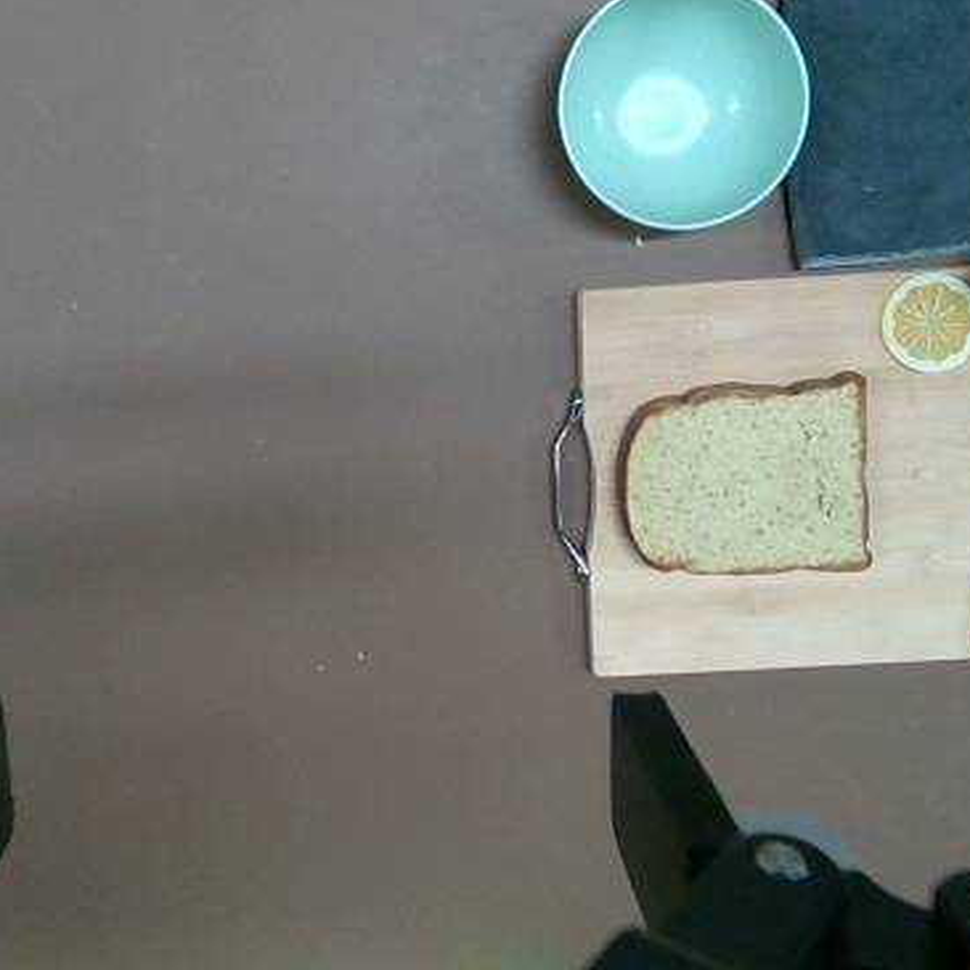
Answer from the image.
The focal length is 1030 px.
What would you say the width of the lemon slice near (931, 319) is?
about 57mm
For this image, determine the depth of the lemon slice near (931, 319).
about 591mm
